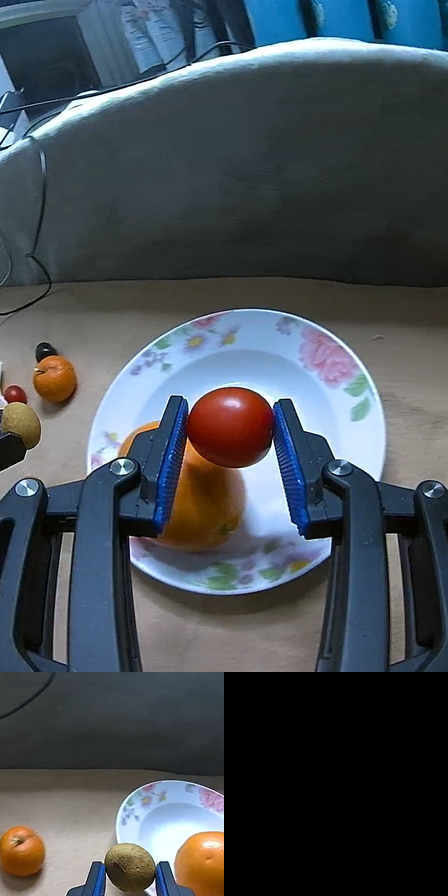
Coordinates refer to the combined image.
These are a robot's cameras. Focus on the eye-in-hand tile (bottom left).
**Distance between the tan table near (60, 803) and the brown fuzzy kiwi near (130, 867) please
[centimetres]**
16.0 centimetres

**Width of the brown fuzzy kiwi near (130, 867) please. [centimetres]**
2.5 centimetres

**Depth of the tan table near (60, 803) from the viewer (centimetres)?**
24.8 centimetres

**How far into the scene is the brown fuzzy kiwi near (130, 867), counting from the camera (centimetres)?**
11.2 centimetres

